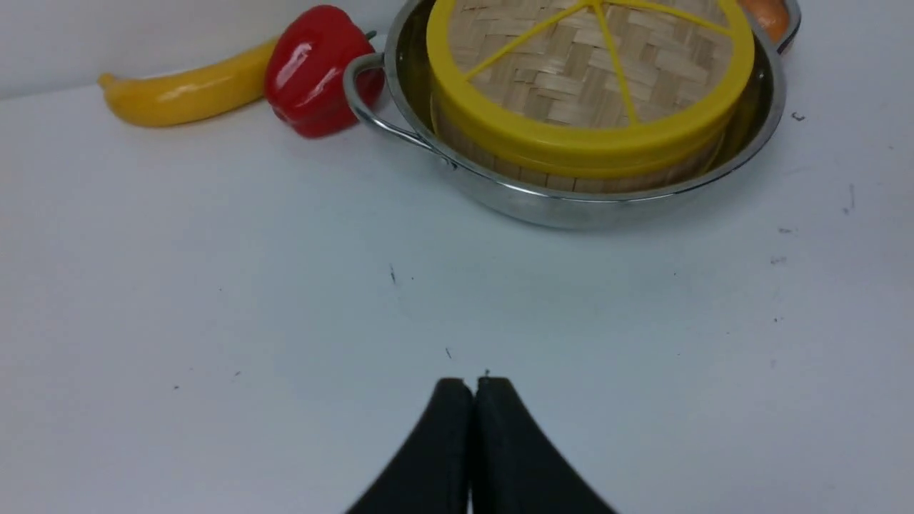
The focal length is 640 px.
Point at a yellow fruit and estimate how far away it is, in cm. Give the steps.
Position in the image: (186, 97)
Opposite edges: (108, 106), (264, 73)
Size in the image = sqrt((264 - 108)**2 + (106 - 73)**2) = 159 px
Real size ~ 11.8 cm
Distance from the camera = focal length * real size / size in the image = 640 * 11.8 / 159 = 47.5 cm
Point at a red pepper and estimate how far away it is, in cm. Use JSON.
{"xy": [322, 41], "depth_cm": 46.2}
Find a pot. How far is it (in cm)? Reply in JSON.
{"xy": [563, 209], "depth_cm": 39.5}
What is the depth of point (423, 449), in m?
0.089
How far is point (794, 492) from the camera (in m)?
0.348
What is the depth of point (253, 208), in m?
0.455
